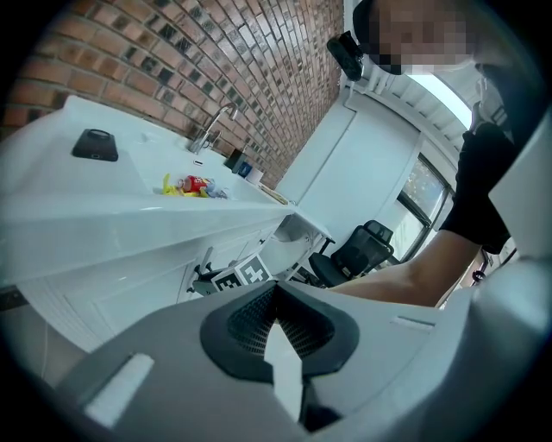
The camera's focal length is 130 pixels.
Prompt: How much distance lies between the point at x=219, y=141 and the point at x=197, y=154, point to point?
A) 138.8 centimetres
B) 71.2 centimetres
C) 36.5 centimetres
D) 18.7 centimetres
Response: D)

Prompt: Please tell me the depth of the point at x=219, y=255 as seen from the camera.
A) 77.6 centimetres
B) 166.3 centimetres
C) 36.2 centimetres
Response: C)

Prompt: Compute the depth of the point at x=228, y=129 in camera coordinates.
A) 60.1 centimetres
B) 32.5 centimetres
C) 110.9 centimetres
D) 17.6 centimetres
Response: A)

